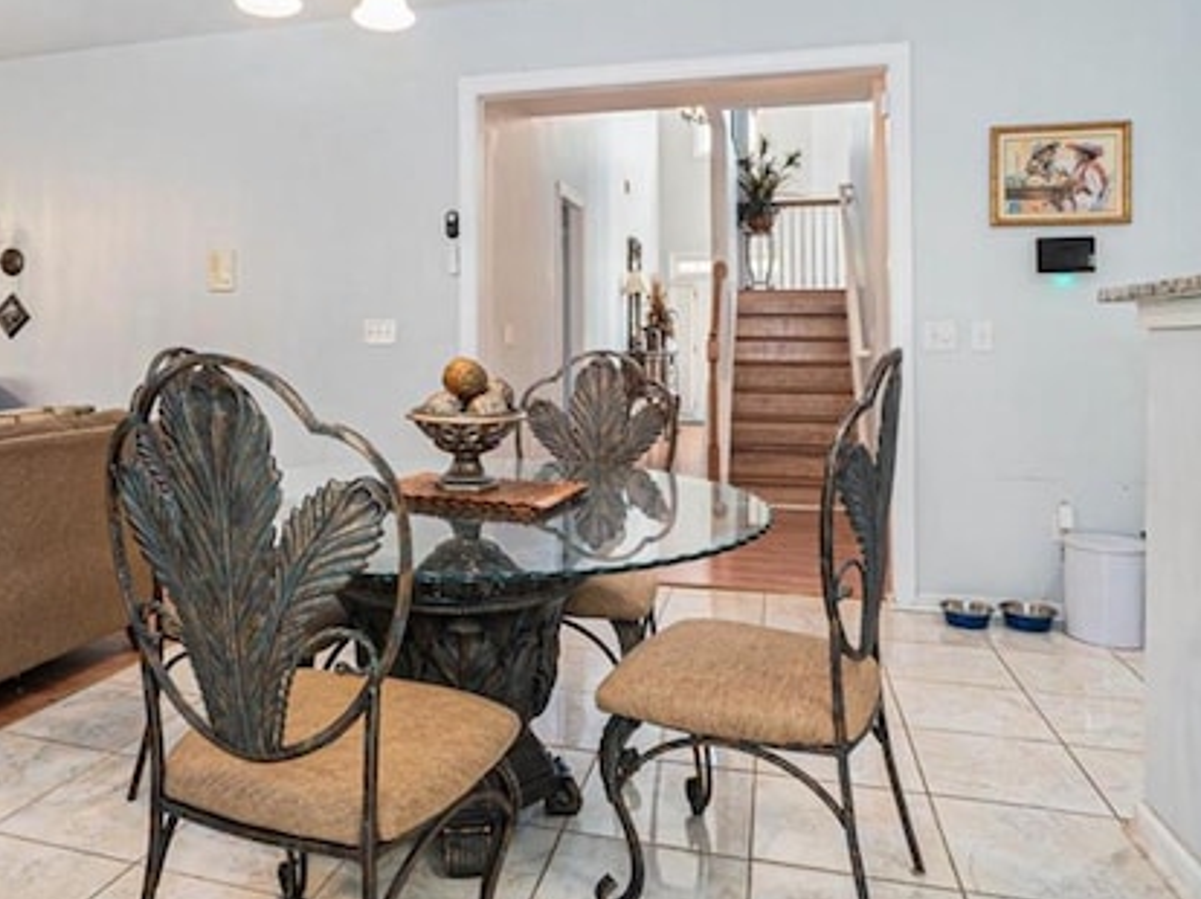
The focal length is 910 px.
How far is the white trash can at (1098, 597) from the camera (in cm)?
312.9
